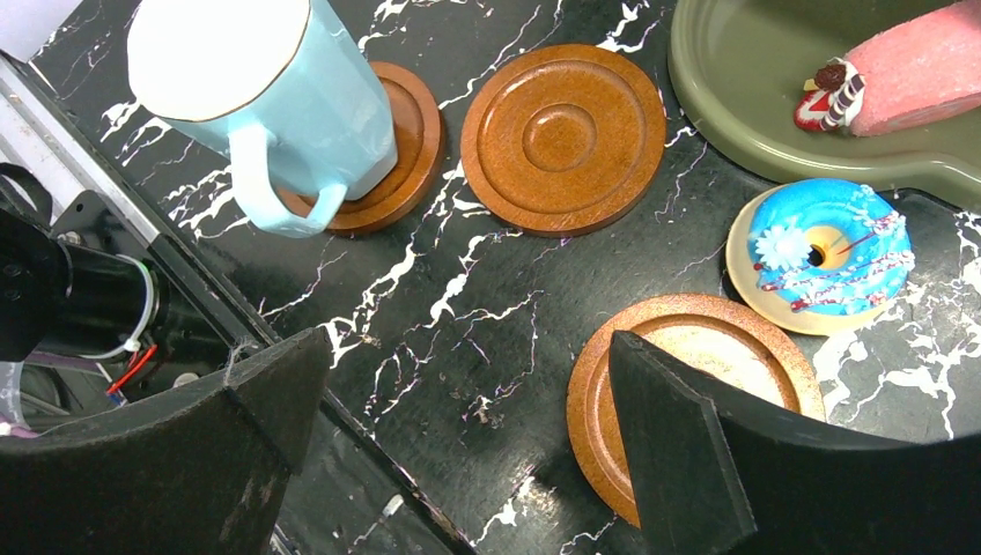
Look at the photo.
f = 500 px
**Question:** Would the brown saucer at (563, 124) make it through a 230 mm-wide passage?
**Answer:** yes

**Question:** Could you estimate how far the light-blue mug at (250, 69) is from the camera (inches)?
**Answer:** 7.3 in

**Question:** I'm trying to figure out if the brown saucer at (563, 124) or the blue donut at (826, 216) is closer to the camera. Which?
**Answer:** the blue donut

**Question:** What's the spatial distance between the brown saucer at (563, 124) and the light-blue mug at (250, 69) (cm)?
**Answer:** 15.7 cm

